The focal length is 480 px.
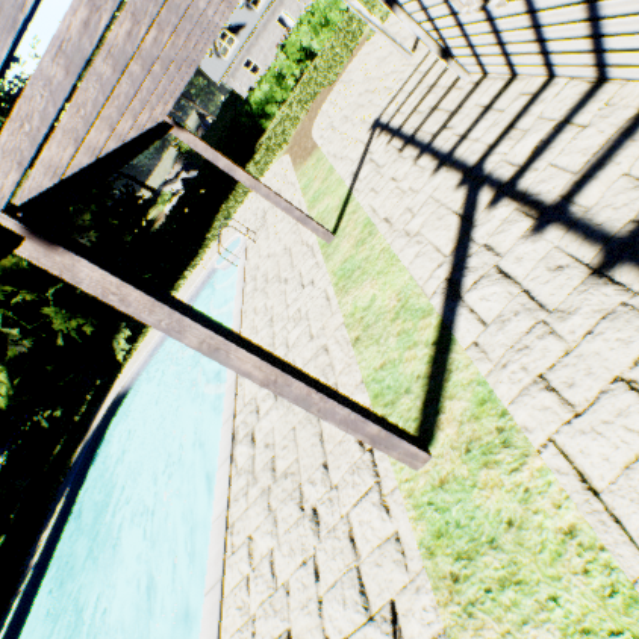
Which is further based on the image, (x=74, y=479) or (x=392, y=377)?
(x=74, y=479)

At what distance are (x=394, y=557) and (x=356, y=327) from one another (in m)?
2.60

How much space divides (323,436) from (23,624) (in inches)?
498

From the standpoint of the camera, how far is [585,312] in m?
3.02

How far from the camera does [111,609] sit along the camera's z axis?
14.3 meters

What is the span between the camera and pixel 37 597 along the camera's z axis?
13.5 meters

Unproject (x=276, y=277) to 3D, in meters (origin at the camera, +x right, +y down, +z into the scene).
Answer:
(-0.82, -0.84, 9.26)

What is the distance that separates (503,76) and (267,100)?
959 inches

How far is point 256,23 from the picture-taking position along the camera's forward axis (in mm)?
41198

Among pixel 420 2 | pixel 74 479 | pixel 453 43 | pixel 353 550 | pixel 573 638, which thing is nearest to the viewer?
pixel 573 638

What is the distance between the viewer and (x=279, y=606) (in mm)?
4106

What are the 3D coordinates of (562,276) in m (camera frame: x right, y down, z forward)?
(1.68, -0.31, 3.32)

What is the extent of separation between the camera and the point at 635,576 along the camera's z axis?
2.17 metres

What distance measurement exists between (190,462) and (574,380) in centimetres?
1374

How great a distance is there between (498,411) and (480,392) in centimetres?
23

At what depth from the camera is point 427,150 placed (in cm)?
638

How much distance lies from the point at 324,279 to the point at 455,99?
10.3 ft

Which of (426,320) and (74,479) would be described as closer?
(426,320)

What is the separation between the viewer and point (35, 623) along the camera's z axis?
42.9 ft

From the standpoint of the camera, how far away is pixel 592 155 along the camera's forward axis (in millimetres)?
3655

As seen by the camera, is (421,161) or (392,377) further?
(421,161)

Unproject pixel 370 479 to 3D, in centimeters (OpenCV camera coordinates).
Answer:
(40, 124, 395)

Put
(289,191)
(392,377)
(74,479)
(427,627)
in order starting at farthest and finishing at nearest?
(74,479) > (289,191) > (392,377) > (427,627)
